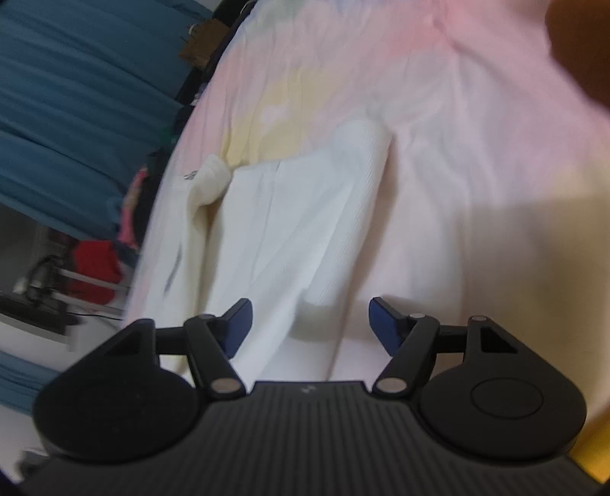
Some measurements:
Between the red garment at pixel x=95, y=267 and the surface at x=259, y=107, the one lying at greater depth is the red garment at pixel x=95, y=267.
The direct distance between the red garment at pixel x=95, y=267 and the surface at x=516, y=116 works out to 64.7 inches.
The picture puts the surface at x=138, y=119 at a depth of 55.7 inches.
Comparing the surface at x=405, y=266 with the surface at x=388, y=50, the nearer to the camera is the surface at x=405, y=266.
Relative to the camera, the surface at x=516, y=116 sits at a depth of 5.2 inches.
